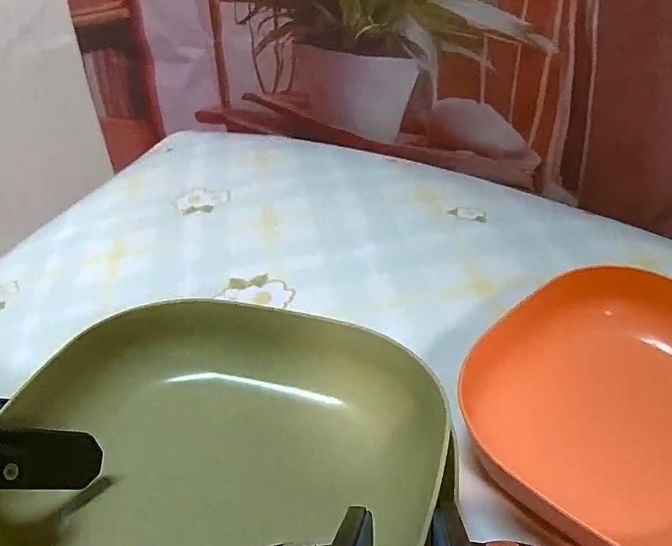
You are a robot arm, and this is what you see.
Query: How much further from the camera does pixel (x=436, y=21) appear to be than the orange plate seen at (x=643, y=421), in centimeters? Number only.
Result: 23.0
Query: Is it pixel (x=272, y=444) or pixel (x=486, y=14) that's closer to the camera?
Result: pixel (x=272, y=444)
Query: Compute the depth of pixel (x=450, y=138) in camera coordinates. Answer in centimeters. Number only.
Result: 50.8
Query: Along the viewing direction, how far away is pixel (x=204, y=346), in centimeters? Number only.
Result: 20.6
